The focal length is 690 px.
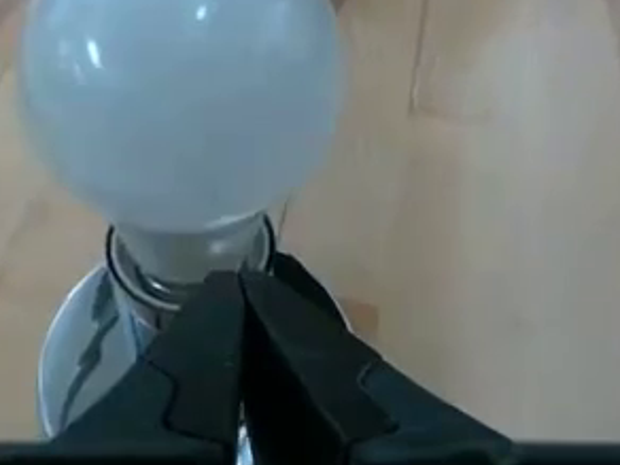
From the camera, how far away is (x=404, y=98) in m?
0.312

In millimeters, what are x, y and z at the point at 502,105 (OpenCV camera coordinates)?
(80, -56, 314)

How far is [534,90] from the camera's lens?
32.1 cm

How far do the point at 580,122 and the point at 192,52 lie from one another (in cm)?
24.7

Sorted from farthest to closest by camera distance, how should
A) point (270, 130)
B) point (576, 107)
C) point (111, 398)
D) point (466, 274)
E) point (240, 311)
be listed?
point (576, 107) > point (466, 274) > point (270, 130) > point (240, 311) > point (111, 398)

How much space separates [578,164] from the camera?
0.296m

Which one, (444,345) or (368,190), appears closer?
(444,345)

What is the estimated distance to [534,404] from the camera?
0.232m

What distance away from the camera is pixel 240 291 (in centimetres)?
9.7

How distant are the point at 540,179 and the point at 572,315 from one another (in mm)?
60

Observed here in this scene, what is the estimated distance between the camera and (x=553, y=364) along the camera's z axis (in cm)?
24.2

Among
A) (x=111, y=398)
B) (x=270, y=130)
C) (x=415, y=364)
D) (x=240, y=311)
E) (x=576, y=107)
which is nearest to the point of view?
(x=111, y=398)

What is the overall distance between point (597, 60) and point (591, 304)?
0.446ft

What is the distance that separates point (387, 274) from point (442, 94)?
0.102 m

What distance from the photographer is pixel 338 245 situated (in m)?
0.260

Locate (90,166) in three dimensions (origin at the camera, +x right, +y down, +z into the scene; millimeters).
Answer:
(-36, -11, 108)

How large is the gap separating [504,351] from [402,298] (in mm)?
35

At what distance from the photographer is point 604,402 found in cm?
23.6

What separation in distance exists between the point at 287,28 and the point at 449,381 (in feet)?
0.505

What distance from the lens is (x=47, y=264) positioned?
0.242 metres

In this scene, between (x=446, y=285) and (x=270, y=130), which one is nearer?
(x=270, y=130)

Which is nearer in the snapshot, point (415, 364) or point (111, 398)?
point (111, 398)

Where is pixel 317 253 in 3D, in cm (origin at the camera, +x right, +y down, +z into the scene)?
(0.1, 0.7, 25.7)
